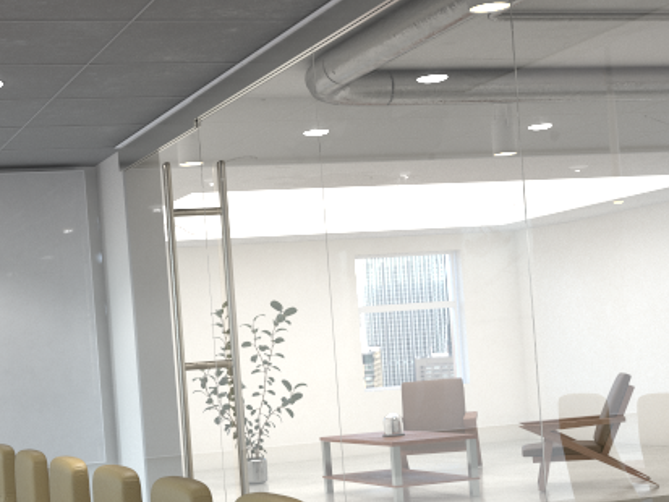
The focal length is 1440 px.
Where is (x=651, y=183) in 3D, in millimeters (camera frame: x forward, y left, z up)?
(5021, -1062, 220)

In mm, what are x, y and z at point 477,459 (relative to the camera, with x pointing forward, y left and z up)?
(6196, -608, -893)

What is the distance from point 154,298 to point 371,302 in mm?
3860

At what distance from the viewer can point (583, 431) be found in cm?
544

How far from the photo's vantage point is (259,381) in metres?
8.64

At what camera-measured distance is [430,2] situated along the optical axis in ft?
21.2

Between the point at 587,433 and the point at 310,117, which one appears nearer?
the point at 587,433

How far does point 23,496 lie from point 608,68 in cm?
318

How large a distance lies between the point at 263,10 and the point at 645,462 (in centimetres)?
334

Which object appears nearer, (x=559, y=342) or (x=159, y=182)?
(x=559, y=342)

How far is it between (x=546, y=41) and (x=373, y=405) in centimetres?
227

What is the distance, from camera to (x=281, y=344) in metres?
8.29

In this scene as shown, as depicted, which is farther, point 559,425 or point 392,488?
point 392,488

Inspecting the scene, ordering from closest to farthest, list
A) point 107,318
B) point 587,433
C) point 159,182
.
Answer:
point 587,433 → point 159,182 → point 107,318

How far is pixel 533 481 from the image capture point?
5.78 m

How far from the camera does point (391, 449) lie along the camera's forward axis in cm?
698

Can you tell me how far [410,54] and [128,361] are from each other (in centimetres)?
562

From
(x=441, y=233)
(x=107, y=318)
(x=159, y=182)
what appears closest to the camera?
(x=441, y=233)

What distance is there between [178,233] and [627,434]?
534cm

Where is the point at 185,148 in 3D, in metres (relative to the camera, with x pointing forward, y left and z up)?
(9.79, 1.01, 0.70)

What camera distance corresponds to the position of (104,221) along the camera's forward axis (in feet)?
39.6

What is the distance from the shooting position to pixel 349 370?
24.3ft

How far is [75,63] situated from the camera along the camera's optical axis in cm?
820
